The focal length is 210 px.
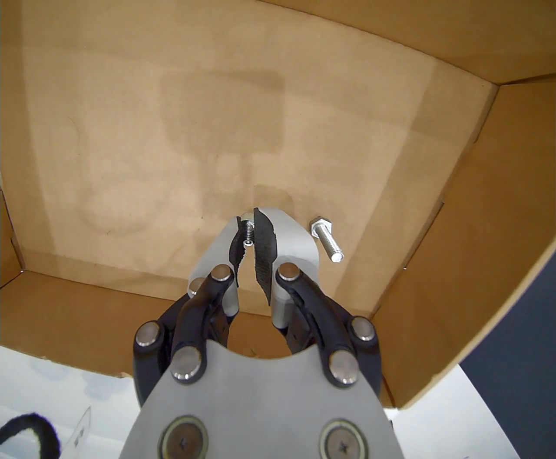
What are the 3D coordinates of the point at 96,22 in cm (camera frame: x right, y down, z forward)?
(-8.7, -10.2, 9.7)

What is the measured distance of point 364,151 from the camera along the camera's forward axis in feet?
0.40

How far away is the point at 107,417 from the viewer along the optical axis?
11.45 inches

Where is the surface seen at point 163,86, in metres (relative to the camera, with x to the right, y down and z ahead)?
(-0.056, -0.072, 0.110)

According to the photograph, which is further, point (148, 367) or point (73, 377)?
point (73, 377)

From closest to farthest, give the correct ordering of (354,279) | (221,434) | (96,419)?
1. (221,434)
2. (354,279)
3. (96,419)

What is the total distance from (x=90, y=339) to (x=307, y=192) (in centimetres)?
17.2

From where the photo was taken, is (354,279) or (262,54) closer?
(262,54)

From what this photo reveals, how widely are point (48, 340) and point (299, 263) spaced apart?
167mm

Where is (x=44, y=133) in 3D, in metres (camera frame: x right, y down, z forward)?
(-0.137, -0.054, 0.121)

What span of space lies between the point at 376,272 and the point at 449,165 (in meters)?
0.09

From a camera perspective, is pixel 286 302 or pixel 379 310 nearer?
pixel 286 302

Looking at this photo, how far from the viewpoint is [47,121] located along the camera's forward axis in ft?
0.39

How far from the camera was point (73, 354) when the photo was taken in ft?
0.40

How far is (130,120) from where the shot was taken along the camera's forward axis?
4.63 inches

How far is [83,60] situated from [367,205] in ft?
0.60

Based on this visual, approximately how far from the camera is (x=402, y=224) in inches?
5.55

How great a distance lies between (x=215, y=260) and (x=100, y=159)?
0.10 metres

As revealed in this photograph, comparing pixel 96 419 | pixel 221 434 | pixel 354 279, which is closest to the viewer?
pixel 221 434

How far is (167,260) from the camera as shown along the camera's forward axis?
158 mm

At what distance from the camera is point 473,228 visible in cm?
10.9

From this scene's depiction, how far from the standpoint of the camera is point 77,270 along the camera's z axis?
0.16 m

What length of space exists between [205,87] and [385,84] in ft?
0.32
